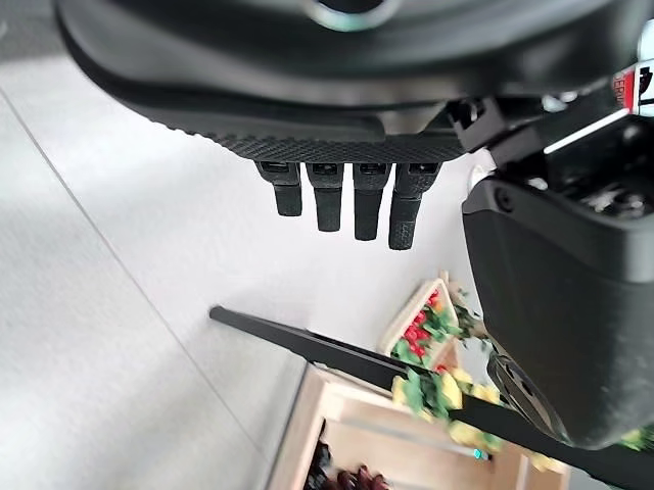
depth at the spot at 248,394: 73 cm
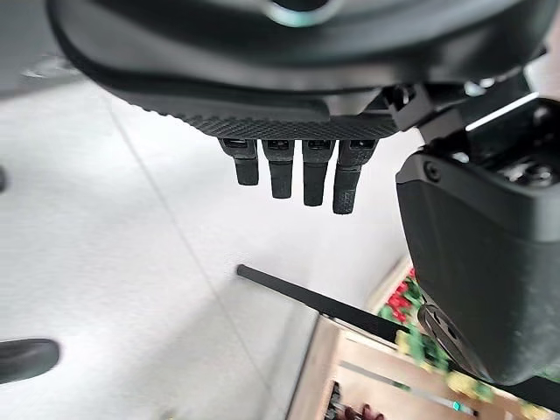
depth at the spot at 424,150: 7 cm
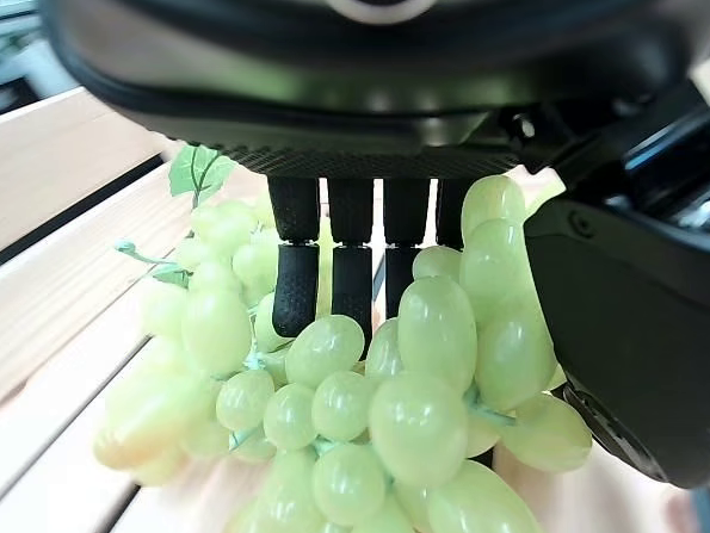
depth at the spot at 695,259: 4 cm
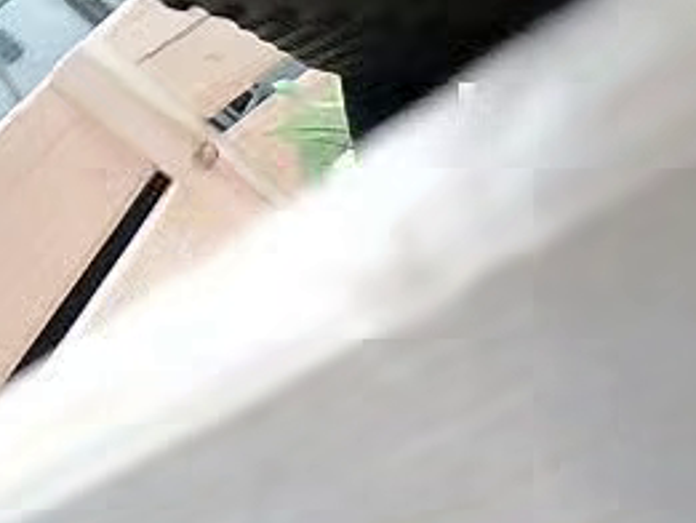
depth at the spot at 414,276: 4 cm
